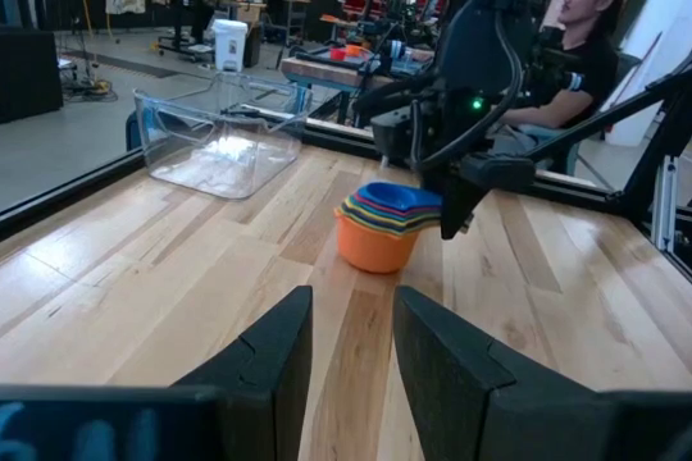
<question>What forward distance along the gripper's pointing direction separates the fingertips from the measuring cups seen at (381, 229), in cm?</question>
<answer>27.3 centimetres</answer>
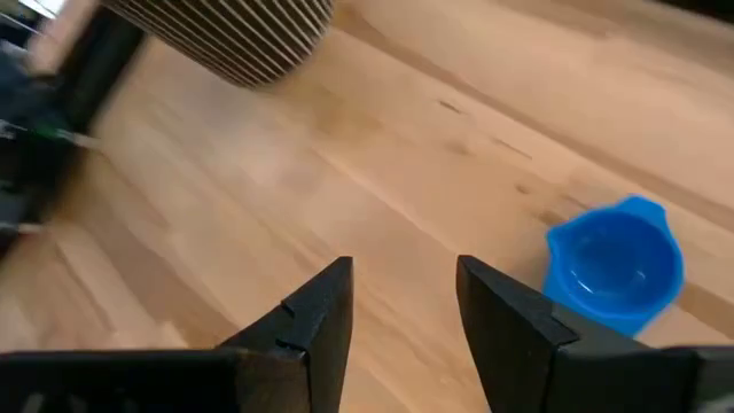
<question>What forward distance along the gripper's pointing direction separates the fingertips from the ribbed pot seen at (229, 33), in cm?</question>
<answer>17.3 centimetres</answer>
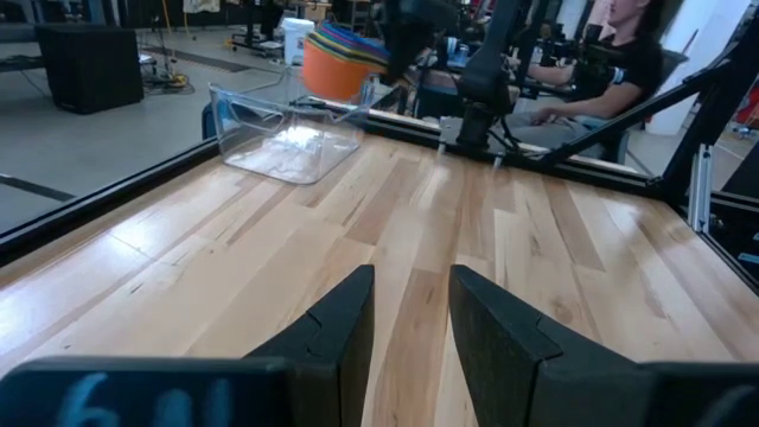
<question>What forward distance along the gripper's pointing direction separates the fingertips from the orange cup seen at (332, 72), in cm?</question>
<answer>35.6 centimetres</answer>
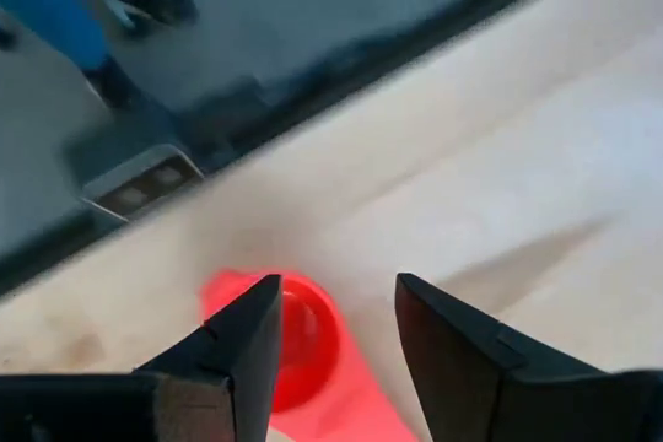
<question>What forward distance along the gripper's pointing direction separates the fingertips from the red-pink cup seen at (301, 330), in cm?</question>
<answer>5.6 centimetres</answer>
